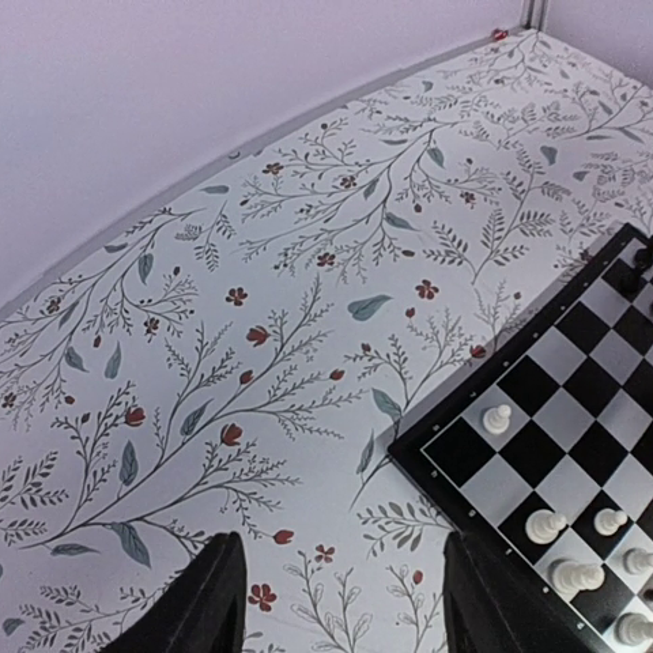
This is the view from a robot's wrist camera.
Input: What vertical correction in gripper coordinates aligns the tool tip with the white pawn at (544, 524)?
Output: 4.4 inches down
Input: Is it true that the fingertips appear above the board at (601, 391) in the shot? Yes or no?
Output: no
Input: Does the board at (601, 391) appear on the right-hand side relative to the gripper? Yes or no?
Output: yes
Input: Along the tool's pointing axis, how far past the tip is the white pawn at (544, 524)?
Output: 3.6 inches
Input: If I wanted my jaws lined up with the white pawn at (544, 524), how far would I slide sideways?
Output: 4.4 inches right
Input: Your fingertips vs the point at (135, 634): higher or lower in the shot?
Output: higher
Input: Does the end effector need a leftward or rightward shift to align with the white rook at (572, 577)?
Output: right
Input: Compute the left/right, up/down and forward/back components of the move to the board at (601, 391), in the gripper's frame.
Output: 6.6 inches right, 2.7 inches down and 6.3 inches forward
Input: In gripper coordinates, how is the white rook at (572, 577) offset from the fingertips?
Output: 5.0 inches right, 5.2 inches down and 2.6 inches forward
